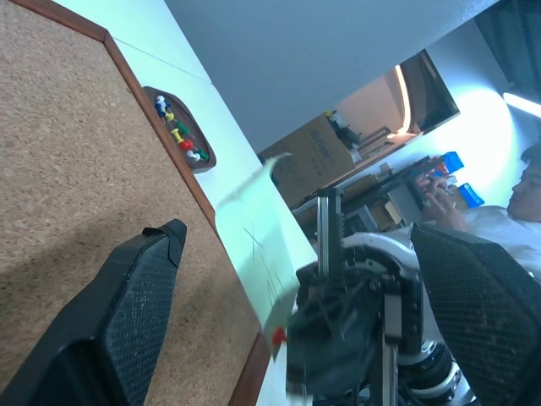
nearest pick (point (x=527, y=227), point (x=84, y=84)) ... Point (x=84, y=84)
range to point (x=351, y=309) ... 133 mm
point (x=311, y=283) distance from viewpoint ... 169 mm
